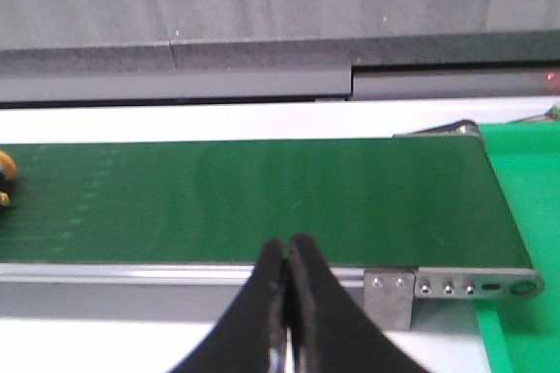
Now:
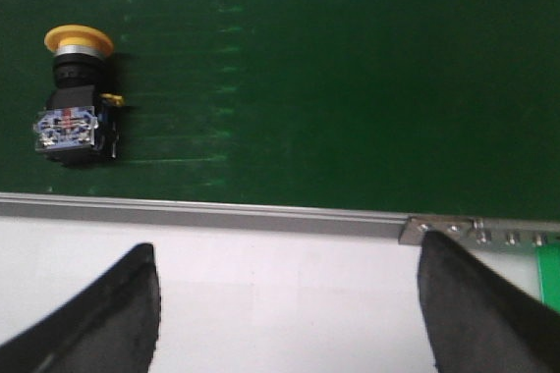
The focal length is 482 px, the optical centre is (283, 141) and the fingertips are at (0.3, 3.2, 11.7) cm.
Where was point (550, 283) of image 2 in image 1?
[494, 348]
